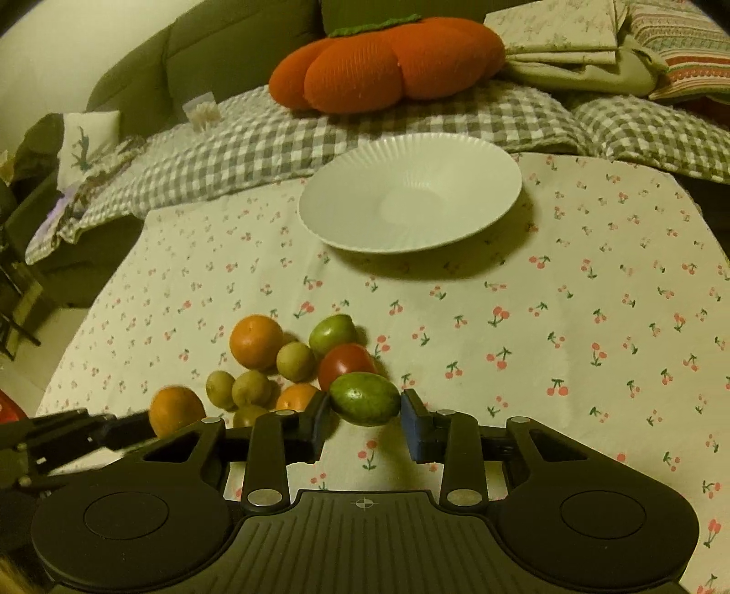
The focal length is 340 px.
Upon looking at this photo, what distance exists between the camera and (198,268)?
14.42 inches

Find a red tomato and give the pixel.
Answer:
(347,366)

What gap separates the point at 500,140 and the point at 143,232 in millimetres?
563

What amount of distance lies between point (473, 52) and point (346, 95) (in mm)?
172

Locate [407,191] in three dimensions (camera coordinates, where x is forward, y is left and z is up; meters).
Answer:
(0.344, -0.043, 0.132)

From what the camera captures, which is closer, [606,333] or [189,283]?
[606,333]

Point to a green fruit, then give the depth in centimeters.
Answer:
(365,398), 13.1 centimeters

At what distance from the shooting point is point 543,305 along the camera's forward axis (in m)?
0.224

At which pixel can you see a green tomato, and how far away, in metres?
[332,330], 0.233 metres

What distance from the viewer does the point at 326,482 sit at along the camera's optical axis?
0.610ft

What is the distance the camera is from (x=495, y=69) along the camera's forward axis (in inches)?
14.41

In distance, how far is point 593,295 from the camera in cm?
21.7

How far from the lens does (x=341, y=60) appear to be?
334 millimetres

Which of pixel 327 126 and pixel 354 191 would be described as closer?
pixel 354 191

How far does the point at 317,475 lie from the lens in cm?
19.0

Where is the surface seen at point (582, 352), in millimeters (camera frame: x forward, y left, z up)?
(194, -144, -24)

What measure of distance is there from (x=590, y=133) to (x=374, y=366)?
448mm

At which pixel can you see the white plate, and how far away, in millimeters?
(411, 192), 342 millimeters

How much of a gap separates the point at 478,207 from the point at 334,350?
0.178 meters

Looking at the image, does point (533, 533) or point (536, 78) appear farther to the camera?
point (536, 78)

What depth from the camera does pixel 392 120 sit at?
15.34 inches
